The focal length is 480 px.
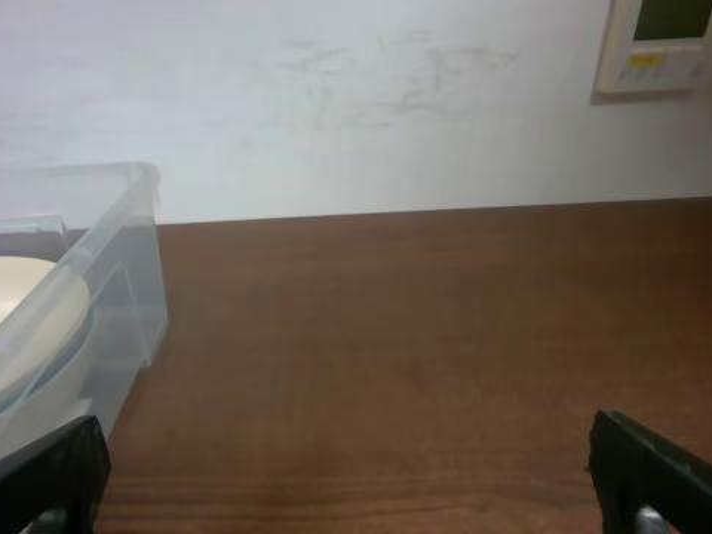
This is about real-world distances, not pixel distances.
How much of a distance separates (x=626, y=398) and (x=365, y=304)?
21.4 cm

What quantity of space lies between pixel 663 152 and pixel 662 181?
0.041 meters

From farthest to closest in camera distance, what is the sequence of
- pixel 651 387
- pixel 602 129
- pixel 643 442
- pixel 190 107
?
pixel 602 129, pixel 190 107, pixel 651 387, pixel 643 442

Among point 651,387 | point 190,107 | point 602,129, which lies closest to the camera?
point 651,387

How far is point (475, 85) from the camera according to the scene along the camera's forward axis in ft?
1.864

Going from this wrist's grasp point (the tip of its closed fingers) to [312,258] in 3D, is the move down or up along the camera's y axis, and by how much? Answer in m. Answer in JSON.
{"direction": "up", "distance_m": 0.043}

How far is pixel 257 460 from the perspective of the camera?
29.3 cm

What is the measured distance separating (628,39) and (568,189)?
0.180 m

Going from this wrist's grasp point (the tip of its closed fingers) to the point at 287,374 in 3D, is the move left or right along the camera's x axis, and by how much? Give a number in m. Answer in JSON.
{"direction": "left", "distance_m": 0.048}

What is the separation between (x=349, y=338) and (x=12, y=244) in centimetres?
28.9

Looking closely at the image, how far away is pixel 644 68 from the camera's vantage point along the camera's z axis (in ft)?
1.849

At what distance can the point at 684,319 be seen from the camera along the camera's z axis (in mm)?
413

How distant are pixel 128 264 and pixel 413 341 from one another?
22.4 centimetres

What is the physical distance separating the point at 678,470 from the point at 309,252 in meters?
0.476

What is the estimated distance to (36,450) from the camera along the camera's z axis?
0.075 m

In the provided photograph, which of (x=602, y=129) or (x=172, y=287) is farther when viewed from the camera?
(x=602, y=129)

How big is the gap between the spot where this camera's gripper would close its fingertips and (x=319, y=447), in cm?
22.2

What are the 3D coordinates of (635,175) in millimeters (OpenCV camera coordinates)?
(361, -118, 634)

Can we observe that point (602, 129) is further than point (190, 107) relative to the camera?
Yes

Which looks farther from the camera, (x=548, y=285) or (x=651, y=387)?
(x=548, y=285)

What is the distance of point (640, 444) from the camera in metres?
0.081

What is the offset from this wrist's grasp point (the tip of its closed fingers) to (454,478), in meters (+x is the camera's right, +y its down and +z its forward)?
(0.061, 0.088, 0.186)

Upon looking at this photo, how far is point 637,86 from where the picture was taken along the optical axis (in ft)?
1.881

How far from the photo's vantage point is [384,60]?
54.9 centimetres

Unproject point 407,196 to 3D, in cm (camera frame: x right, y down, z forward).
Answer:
(6.5, -9.1, 62.6)

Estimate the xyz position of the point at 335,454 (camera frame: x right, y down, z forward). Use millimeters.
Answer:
(-13, 115, 296)

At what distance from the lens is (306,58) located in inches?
21.40
